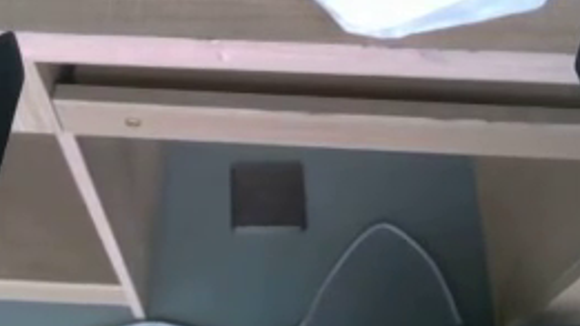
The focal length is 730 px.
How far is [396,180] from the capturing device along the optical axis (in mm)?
1125

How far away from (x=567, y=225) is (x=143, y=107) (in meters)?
0.51

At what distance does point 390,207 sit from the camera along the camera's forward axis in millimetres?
1104

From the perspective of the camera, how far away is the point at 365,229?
108.5 cm

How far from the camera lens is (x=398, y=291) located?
41.16 inches

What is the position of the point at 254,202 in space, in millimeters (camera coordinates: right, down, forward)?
(-54, 58, 1090)

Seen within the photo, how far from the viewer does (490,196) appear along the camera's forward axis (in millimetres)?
1069

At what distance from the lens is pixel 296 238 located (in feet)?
3.51

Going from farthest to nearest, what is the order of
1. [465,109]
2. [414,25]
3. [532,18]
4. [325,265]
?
[325,265] → [465,109] → [532,18] → [414,25]

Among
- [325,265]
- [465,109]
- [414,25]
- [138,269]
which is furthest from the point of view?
[325,265]

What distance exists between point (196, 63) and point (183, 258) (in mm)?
664

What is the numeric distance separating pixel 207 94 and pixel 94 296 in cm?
55.7

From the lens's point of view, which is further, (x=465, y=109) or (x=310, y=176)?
(x=310, y=176)

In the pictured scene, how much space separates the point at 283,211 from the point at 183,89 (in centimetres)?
60.4

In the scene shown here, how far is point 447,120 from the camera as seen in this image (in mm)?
490

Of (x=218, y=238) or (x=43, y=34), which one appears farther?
(x=218, y=238)

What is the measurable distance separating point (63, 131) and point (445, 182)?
2.390 ft

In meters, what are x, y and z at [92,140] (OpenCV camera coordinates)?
(-0.168, -0.018, 0.617)

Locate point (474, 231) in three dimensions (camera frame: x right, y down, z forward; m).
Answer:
(0.259, 0.097, 1.097)

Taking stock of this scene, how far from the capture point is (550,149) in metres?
0.53

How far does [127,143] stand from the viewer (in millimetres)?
796

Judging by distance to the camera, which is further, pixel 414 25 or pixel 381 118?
pixel 381 118

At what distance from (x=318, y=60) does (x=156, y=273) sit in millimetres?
681
